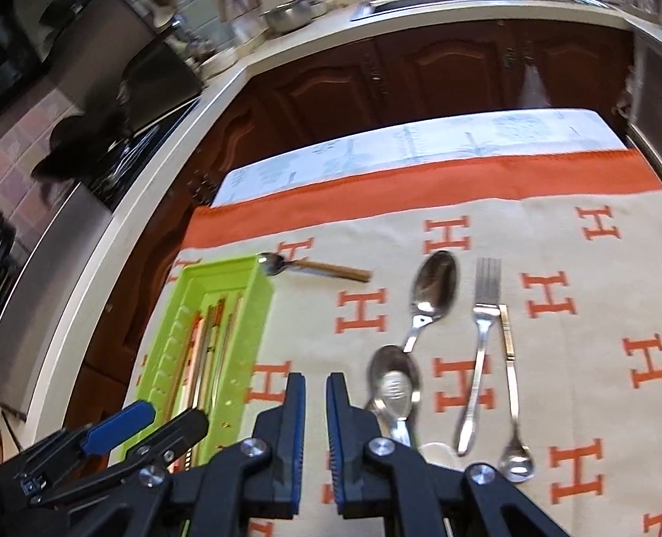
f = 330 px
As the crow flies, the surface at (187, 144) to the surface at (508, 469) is 0.68m.
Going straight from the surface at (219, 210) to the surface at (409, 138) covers 0.31m.
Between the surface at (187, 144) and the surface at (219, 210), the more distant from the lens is the surface at (187, 144).
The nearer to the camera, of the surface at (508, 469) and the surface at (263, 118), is the surface at (508, 469).
